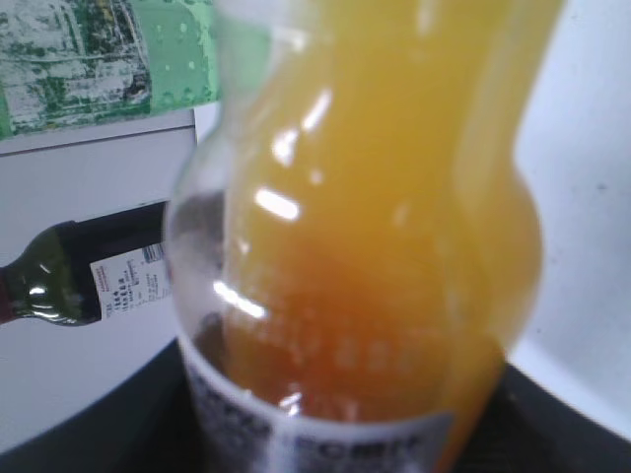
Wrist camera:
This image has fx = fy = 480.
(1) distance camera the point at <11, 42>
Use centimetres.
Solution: 19.0 cm
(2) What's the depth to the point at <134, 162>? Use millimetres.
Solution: 431 mm
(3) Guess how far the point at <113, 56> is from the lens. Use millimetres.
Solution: 211 mm
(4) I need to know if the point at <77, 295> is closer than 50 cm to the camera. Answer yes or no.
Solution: yes
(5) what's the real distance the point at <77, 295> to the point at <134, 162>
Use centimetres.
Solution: 19.7 cm
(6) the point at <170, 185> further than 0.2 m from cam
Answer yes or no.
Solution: yes
